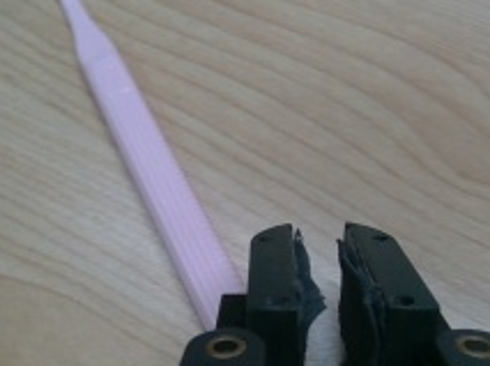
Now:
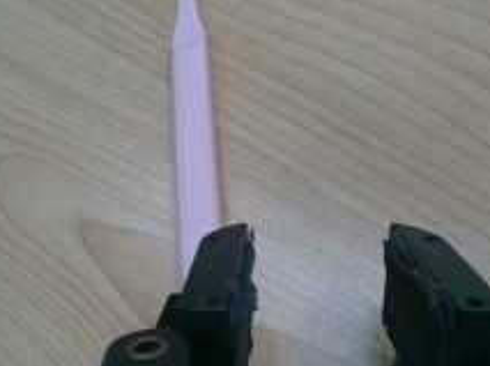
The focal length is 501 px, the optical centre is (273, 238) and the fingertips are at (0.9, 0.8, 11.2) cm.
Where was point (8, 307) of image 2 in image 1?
out of view
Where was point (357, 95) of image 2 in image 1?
[251, 116]
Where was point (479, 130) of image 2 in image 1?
[378, 151]
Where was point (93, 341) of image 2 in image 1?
out of view
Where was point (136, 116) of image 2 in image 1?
[13, 145]
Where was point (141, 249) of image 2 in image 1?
[7, 297]
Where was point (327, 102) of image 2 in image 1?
[219, 125]
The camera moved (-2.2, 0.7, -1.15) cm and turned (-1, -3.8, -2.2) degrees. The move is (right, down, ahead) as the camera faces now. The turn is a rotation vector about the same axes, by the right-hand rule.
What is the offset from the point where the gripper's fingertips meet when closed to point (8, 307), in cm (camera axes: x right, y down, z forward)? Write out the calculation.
In image 1: out of view, so can't triangulate
Estimated depth ≈ 13.8 cm
Right of the camera = (x − centre x) × depth ÷ focal length = (8 − 273) × 13.8 ÷ 501 = -7.3 cm
Down from the camera = (y − centre y) × depth ÷ focal length = (307 − 238) × 13.8 ÷ 501 = 1.9 cm
From the fingertips = (right, down, depth) − fingertips = (-7.3, 1.9, 13.8) − (0.9, 0.8, 11.2) = (-8.2, 1.1, 2.6) cm
Is that point where the fingertips would close? no
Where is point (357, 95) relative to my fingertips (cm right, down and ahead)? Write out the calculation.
In image 1: (251, 116)
Lens distortion: small
Corrected for the turn = (251, 116) rotated by (1, 3.8, 2.2) degrees = (289, 107)
Parallax in x = 289 − 357 = -68 px
Pixels from centre = 289 − 273 = 16 px
Depth = (focal length × move right − pixels from centre × move ahead) ÷ parallax = (501 × (-2.2) − 16 × (-1.15)) ÷ (-68) = (-1102.2 − (-18.4)) ÷ (-68) = -1083.8 ÷ (-68) = 15.9 cm
Right of the camera = (x − centre x) × depth ÷ focal length = (357 − 273) × 15.9 ÷ 501 = 2.7 cm
Down from the camera = (y − centre y) × depth ÷ focal length = (95 − 238) × 15.9 ÷ 501 = -4.5 cm
From the fingertips = (right, down, depth) − fingertips = (2.7, -4.5, 15.9) − (0.9, 0.8, 11.2) = (1.8, -5.3, 4.7) cm
Is that point where the fingertips would close? no
